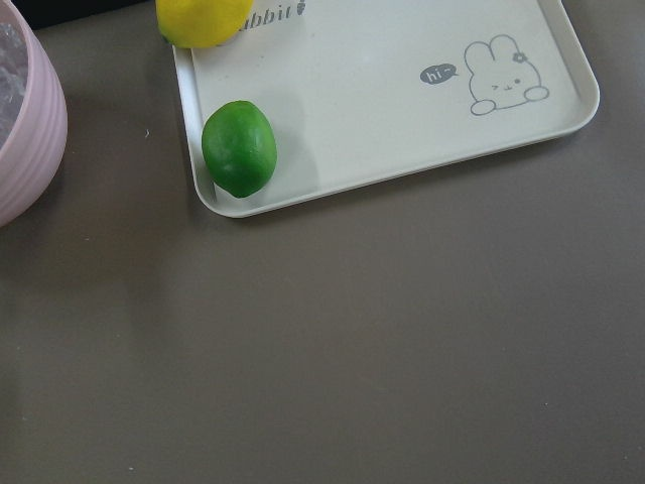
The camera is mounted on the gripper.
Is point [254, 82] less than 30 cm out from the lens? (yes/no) no
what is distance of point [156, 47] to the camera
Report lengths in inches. 16.1 in
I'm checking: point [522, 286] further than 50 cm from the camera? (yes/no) no
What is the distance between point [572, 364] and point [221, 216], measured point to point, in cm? 27.1 cm
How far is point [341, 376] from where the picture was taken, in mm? 326 mm
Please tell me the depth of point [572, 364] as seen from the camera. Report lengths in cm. 31.1 cm
